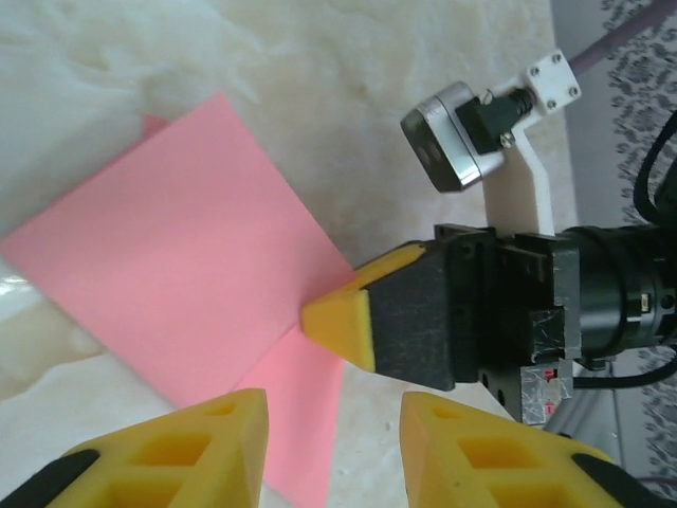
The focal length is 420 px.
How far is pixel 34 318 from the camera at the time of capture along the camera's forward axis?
0.473 feet

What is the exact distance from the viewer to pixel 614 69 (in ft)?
1.725

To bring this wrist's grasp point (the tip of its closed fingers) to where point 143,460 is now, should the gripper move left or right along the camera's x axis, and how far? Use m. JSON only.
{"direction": "left", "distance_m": 0.031}

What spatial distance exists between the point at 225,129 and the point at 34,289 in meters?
0.095

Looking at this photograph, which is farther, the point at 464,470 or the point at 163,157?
the point at 163,157

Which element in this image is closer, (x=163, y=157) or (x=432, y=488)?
(x=432, y=488)

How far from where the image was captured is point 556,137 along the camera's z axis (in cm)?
50.1

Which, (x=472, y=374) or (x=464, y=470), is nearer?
(x=464, y=470)

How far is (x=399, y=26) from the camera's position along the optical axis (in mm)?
291

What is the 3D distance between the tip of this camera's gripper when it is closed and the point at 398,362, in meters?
0.069

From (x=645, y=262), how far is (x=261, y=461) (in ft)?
0.531

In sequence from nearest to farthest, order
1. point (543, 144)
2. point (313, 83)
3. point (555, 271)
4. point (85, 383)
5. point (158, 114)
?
point (555, 271) → point (85, 383) → point (158, 114) → point (313, 83) → point (543, 144)

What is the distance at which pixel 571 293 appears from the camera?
0.137 m

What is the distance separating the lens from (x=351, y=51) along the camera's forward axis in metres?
0.258

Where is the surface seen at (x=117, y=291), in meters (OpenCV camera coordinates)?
(-0.080, 0.013, 0.155)

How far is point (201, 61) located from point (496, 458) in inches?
7.56

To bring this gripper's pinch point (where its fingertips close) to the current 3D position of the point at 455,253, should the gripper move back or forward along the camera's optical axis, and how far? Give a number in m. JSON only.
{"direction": "forward", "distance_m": 0.066}

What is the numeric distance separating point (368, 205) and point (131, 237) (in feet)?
0.489

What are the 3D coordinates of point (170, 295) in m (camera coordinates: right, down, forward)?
(-0.064, 0.015, 0.165)

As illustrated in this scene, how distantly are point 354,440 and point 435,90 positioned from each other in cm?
25.9

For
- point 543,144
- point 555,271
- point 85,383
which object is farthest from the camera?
point 543,144

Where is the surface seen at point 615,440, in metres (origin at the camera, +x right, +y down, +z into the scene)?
(0.443, 0.286, 0.643)

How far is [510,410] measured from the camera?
14.9 cm

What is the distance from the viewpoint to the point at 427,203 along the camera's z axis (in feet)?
1.018

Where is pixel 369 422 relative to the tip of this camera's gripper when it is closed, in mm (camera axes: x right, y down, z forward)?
(23, 70, 167)

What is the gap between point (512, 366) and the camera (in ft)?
0.478

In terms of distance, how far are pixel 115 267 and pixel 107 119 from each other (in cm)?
5.9
